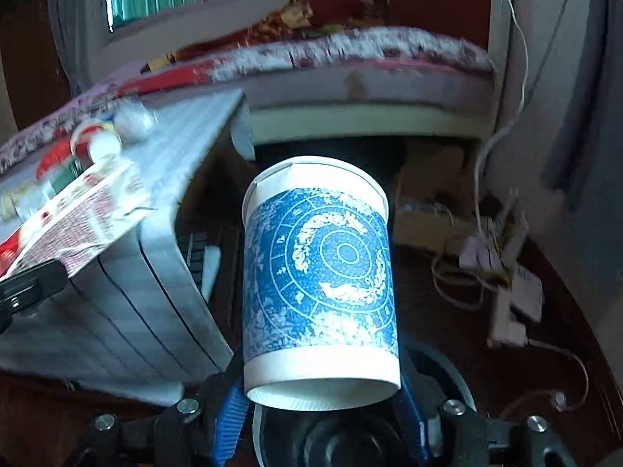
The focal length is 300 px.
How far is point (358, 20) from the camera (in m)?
1.012
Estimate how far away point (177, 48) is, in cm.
146.9
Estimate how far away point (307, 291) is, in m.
0.089
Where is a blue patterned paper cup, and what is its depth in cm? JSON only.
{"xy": [319, 315], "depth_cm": 8.6}
